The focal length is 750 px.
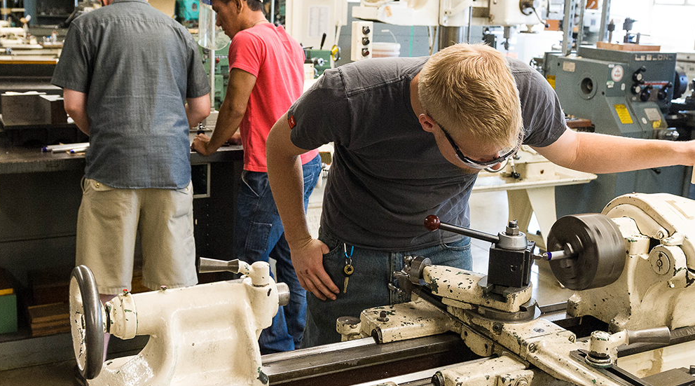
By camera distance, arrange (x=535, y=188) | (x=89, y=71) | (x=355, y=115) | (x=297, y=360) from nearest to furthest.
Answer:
(x=297, y=360) → (x=355, y=115) → (x=89, y=71) → (x=535, y=188)

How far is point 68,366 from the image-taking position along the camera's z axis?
2529mm

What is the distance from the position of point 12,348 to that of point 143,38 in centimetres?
111

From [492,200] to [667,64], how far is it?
68.6 inches

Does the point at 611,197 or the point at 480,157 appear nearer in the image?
the point at 480,157

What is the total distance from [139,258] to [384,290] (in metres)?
1.60

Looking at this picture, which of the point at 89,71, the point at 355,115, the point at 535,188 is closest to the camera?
the point at 355,115

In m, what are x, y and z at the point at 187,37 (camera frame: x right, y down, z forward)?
(-0.49, -0.47, 2.29)

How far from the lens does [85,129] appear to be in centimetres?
222

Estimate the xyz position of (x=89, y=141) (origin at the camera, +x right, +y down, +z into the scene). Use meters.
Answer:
(-0.81, -0.16, 2.37)

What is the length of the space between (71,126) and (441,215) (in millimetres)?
1579

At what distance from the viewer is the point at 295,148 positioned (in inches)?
54.2

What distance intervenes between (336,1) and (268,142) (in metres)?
3.65

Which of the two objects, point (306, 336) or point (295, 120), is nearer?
point (295, 120)

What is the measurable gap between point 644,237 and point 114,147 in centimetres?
151

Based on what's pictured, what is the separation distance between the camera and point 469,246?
1.48 meters

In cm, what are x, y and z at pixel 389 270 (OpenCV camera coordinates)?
(8, 15, 143)

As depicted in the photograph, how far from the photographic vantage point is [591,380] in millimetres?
954

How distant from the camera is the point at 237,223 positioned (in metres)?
2.39

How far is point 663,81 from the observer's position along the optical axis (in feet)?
12.0

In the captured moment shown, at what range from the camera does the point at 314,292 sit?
4.89ft

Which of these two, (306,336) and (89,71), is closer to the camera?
(306,336)

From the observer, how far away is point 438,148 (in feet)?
4.27
